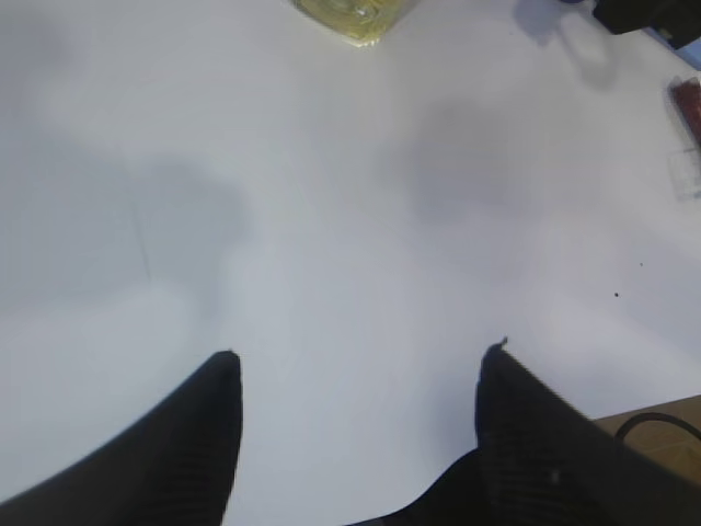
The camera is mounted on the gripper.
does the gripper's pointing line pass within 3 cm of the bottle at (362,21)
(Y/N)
N
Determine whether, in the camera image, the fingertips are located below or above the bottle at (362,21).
below
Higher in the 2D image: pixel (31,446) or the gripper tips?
the gripper tips
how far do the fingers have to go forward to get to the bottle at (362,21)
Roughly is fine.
21 cm
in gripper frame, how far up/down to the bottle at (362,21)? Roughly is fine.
up 8 cm
